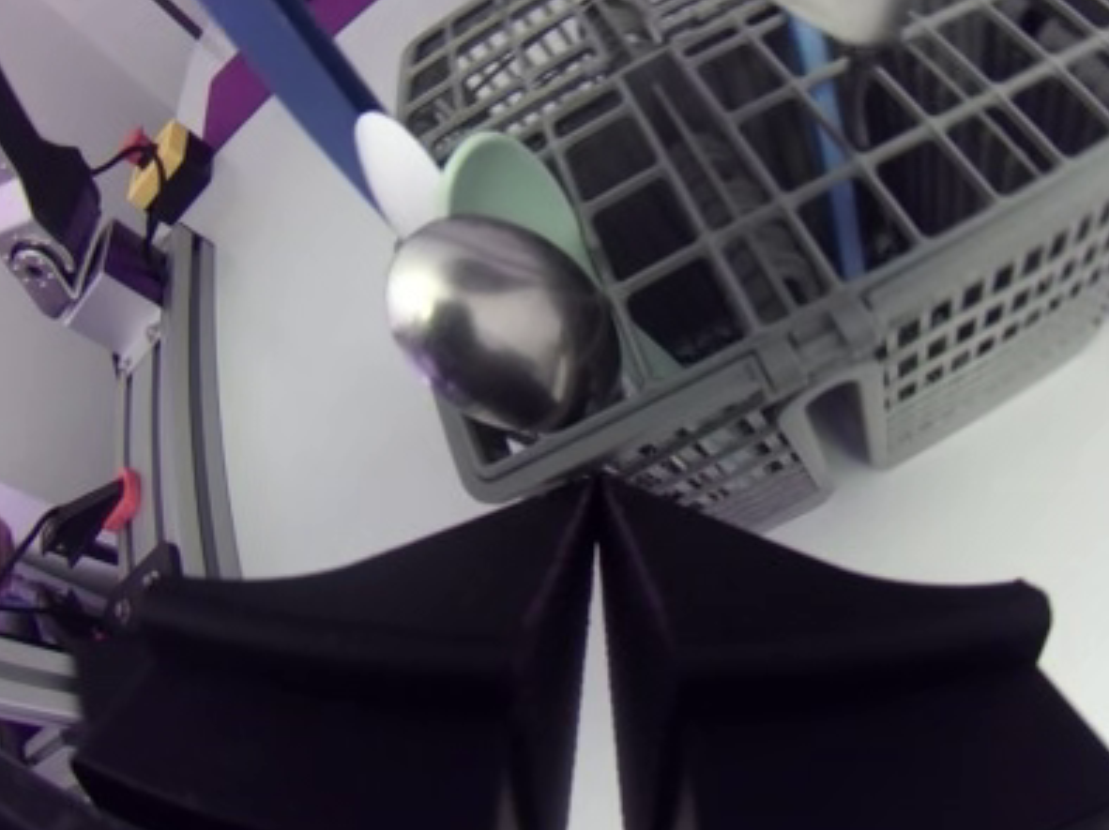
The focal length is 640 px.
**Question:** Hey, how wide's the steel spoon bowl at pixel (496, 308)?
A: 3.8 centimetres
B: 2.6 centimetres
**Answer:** A: 3.8 centimetres

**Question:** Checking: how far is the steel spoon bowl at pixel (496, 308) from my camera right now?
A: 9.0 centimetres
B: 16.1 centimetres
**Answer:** A: 9.0 centimetres

